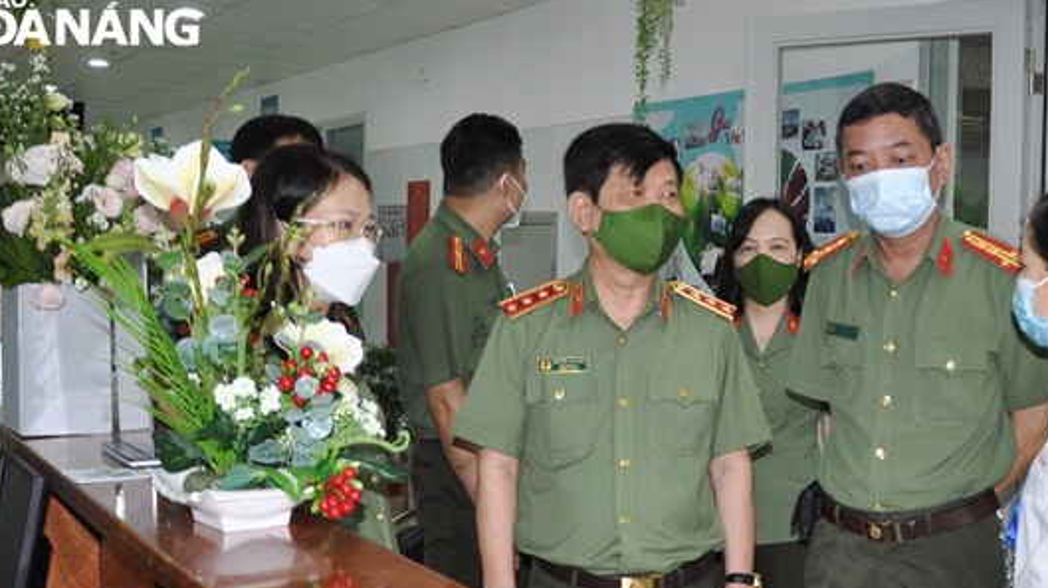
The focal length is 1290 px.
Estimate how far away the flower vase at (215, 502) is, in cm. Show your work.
Endpoints: (153, 484), (292, 514)
Real size ≈ 20.3 cm
Size in the image = sqrt((292 - 153)^2 + (514 - 484)^2) = 142 px
Distance = focal length * real size / size in the image = 1290 * 20.3 / 142 = 184.4 cm
